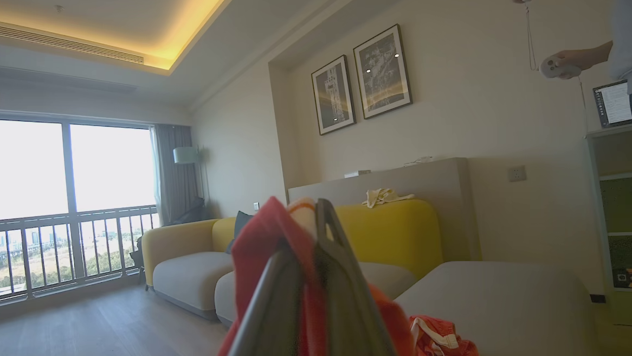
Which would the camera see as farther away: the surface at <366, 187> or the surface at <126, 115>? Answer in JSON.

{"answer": "surface at <126, 115>"}

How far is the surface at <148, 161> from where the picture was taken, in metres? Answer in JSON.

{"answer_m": 3.34}

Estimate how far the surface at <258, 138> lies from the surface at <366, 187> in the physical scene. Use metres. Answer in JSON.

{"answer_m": 1.34}

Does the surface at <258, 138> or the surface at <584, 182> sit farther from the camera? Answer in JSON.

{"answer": "surface at <258, 138>"}

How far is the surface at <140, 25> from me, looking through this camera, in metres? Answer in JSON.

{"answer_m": 2.31}

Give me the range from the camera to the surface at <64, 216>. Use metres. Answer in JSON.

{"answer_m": 2.73}

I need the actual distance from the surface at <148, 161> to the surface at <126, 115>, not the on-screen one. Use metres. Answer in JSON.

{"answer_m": 0.60}

